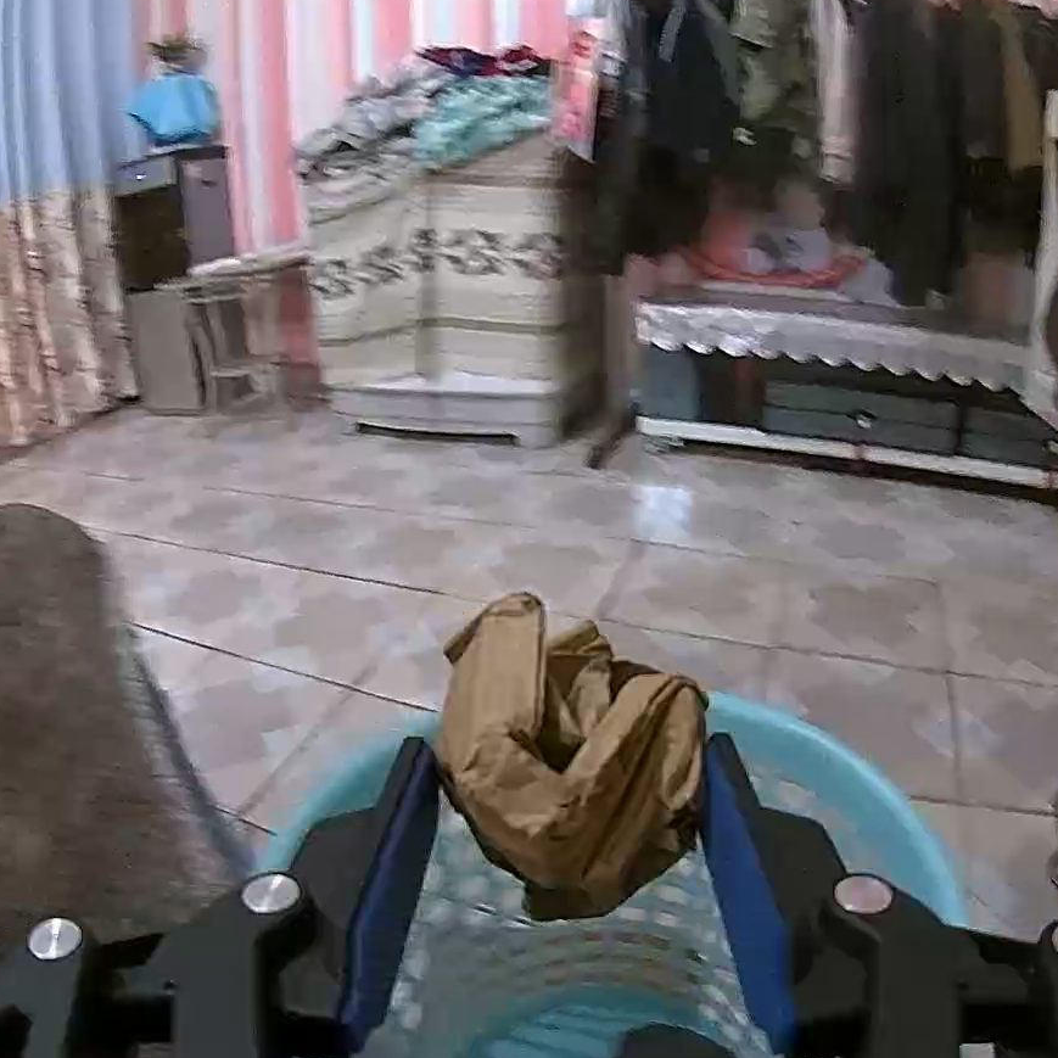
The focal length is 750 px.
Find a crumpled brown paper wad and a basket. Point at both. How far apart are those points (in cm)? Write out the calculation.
Crumpled brown paper wad: at (574, 744), depth ≈ 11.2 cm
Basket: at (878, 854), depth ≈ 25.4 cm
Difference in the image plane ≈ 14.6 cm
Depth difference = 25.4 - 11.2 = 14.2 cm
Distance = sqrt(difference in the image plane^2 + depth difference^2) = sqrt(14.6^2 + 14.2^2) = 20.4 cm
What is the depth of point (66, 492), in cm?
193.7
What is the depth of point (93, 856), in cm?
23.2
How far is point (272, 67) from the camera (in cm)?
214.8
